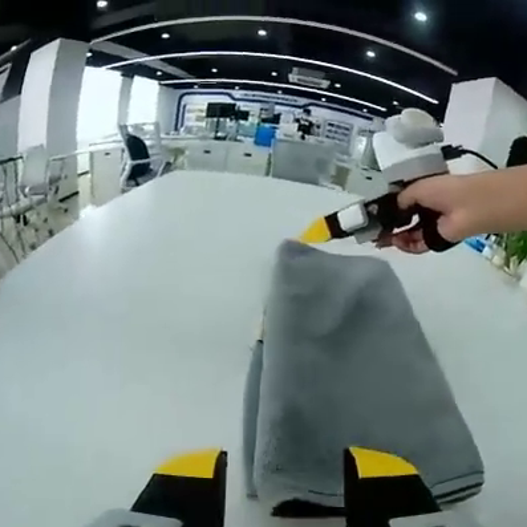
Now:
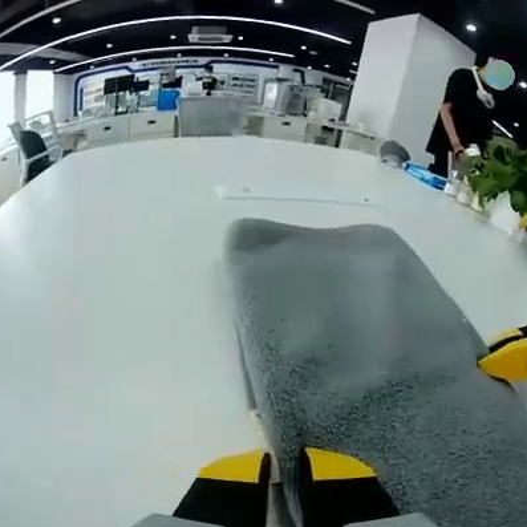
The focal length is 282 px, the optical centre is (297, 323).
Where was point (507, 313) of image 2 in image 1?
[478, 335]
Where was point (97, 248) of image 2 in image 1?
[204, 240]
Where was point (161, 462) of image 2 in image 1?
[216, 325]
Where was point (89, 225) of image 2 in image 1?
[198, 226]
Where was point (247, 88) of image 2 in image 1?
[341, 136]
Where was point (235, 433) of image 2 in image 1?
[255, 324]
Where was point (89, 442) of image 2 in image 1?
[182, 312]
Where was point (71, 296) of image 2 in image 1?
[185, 259]
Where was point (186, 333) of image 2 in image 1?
[247, 287]
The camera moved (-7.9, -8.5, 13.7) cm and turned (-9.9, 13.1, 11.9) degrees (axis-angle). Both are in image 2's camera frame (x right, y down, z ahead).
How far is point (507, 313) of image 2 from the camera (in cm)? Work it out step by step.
Match in image 1: (478, 335)
Lens distortion: too large to triangulate
Estimated depth ≈ 27.2 cm
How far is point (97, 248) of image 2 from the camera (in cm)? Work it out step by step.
Match in image 1: (204, 240)
Lens distortion: too large to triangulate
Estimated depth ≈ 21.4 cm
